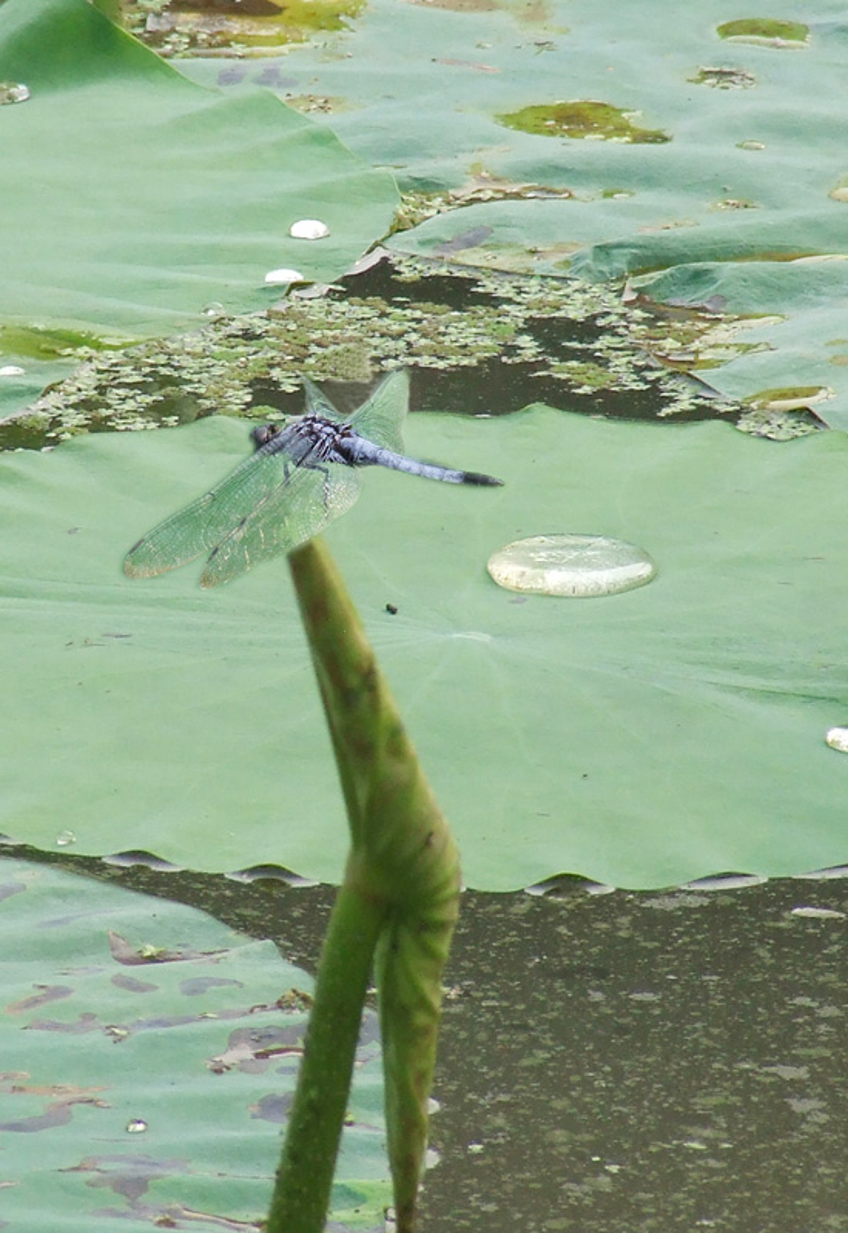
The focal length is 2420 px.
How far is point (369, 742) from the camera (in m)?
0.387
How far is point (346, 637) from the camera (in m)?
0.383
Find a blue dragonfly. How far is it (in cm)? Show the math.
Location: (287, 487)
Edges: (130, 577), (407, 407)
Span in pixels = √((407 - 130)² + (577 - 407)²) = 325 px
True span ≈ 6.3 cm
Distance = focal length × true span / span in pixels = 2420 × 6.3 / 325 = 46.9 cm
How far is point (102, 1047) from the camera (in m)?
0.618
